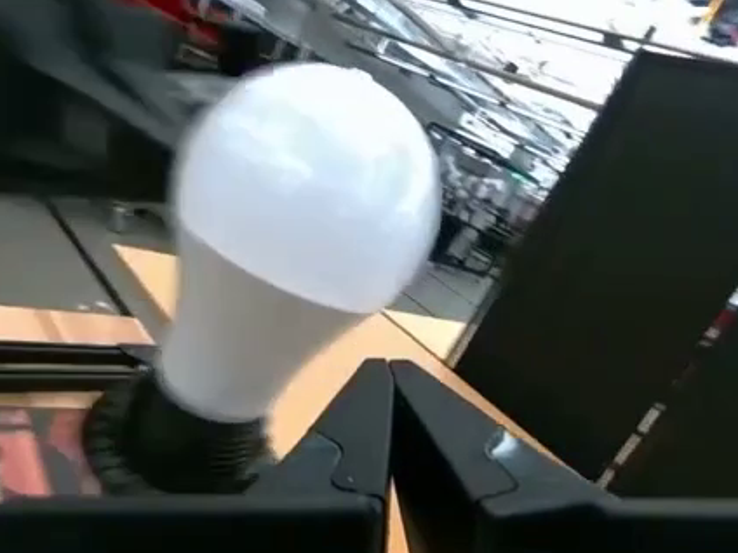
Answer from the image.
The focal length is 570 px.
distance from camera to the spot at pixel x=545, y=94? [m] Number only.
5.45
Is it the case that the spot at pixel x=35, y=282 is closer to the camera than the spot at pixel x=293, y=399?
no
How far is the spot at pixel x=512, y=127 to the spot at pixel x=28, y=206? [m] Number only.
4.35
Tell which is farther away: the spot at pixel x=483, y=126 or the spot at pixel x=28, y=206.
spot at pixel x=483, y=126
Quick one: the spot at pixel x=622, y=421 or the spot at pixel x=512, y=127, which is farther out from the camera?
spot at pixel x=512, y=127
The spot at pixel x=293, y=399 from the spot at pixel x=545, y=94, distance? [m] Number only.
5.28
